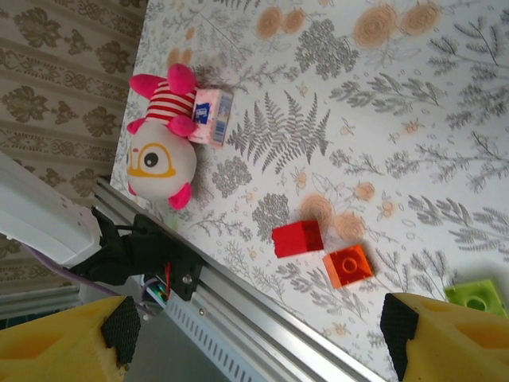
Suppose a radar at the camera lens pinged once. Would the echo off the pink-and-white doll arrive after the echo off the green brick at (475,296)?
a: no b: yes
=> b
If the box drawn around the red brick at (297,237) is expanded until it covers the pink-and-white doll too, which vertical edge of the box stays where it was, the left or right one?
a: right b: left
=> a
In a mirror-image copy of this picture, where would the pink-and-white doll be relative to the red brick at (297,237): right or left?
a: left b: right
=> b
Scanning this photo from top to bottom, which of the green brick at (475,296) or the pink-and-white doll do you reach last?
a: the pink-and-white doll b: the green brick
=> b
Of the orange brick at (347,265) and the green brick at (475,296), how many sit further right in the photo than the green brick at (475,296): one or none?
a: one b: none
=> b
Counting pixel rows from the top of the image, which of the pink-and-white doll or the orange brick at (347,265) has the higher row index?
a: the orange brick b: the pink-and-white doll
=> a
